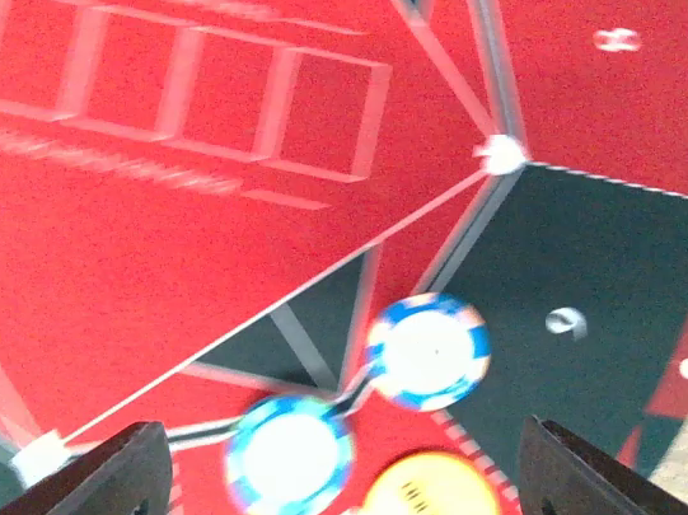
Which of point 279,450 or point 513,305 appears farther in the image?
point 513,305

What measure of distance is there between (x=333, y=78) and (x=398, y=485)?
0.498ft

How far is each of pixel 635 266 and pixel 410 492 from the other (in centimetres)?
12.0

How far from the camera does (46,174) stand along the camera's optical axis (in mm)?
181

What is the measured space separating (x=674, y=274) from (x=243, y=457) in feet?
0.567

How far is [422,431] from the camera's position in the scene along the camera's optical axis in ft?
0.593

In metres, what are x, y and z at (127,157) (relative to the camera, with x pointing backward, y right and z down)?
(-0.183, -0.080, -0.037)

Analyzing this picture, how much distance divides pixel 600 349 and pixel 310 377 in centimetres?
10.9

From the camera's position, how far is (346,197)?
0.609ft

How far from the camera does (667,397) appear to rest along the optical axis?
0.610ft

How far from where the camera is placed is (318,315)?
182 mm

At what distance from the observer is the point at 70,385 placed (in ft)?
0.577

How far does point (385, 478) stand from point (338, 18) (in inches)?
6.77

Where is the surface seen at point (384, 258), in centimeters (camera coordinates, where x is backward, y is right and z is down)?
(-18.5, 1.5, 0.1)

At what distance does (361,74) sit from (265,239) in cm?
7.2

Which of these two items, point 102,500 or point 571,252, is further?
point 571,252

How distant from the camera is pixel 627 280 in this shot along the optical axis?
0.188 metres

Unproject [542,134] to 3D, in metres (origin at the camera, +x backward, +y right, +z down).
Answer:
(-0.191, 0.075, -0.047)

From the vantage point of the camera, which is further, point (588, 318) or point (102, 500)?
point (588, 318)

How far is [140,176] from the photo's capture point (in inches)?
7.19

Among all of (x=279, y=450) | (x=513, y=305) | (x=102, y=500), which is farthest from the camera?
(x=513, y=305)

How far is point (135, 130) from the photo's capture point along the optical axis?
184 millimetres

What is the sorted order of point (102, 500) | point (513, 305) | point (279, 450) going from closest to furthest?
point (102, 500) → point (279, 450) → point (513, 305)
